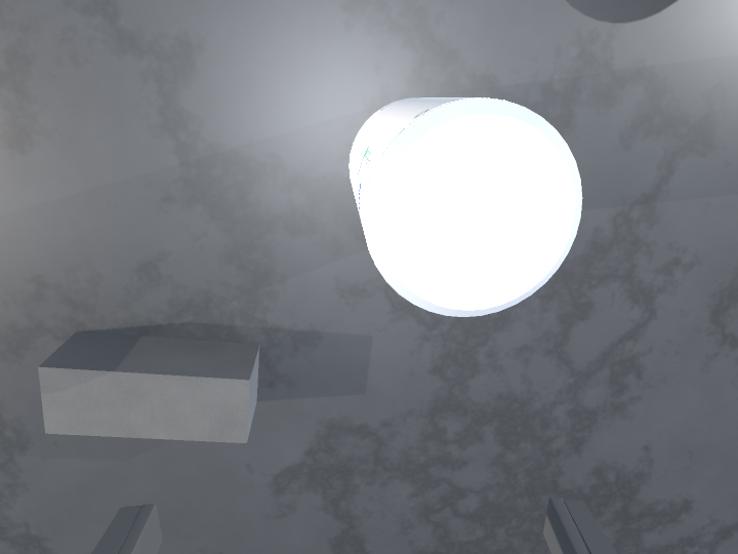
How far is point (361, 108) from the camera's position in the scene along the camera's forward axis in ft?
0.822

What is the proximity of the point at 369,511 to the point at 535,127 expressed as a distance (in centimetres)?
28.1

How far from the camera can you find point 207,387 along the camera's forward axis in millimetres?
252

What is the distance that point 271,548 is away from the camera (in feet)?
1.114

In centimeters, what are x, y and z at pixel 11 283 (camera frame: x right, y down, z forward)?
(-18.8, 0.4, 26.7)

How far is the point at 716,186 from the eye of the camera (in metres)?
0.278

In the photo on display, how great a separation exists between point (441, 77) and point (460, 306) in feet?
0.465

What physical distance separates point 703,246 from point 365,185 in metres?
0.236

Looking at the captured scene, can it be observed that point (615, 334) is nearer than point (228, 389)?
No

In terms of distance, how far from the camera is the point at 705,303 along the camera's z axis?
0.302 m

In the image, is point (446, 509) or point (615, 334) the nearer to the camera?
point (615, 334)

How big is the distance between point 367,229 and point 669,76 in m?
0.206

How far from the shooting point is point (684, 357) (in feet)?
1.028

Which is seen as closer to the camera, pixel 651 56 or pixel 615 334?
pixel 651 56

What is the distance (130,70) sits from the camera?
237 millimetres

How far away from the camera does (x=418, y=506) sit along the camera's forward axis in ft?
1.105

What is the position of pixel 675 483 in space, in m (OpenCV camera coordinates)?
(0.210, 0.142, 0.347)
